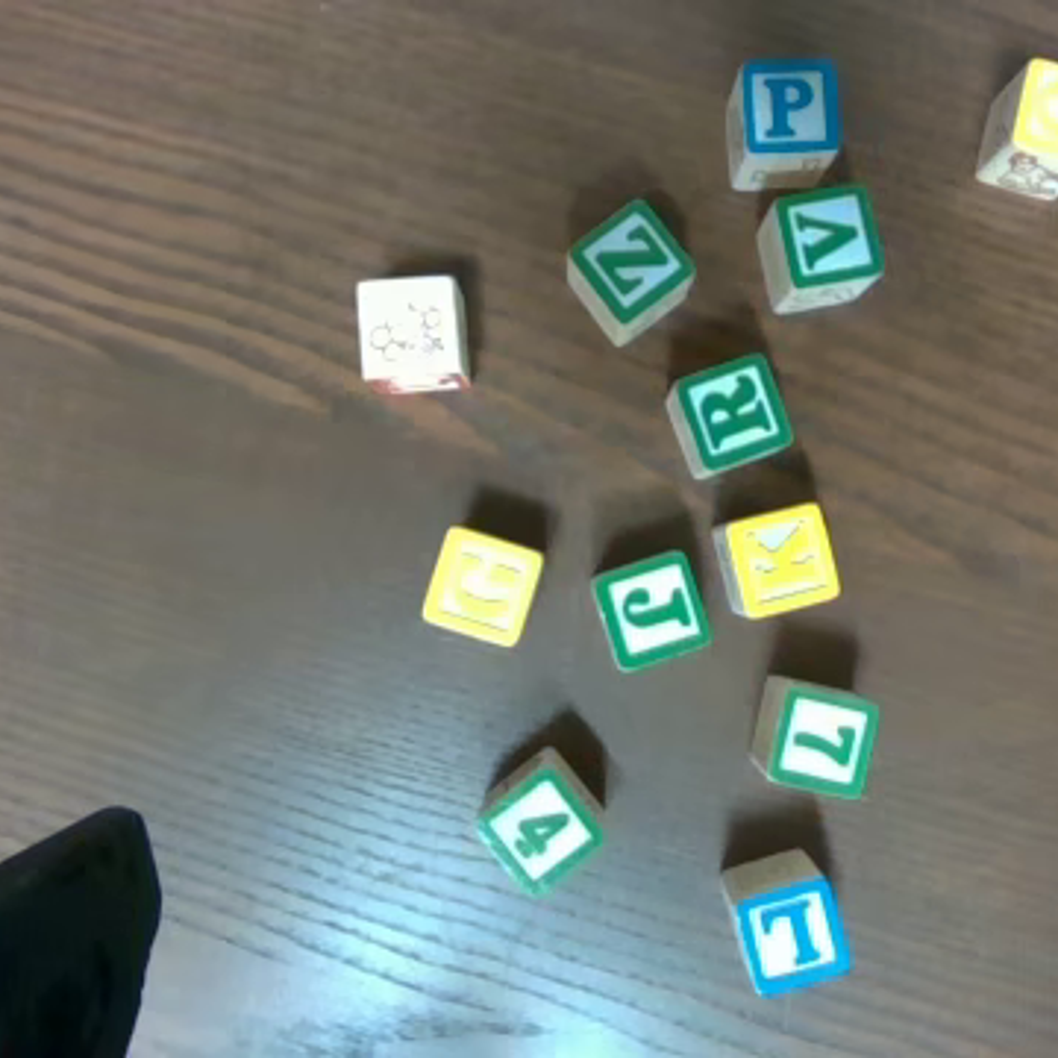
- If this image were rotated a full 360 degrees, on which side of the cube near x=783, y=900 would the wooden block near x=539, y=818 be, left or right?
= left
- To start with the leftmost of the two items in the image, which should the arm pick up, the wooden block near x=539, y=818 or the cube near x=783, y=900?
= the wooden block
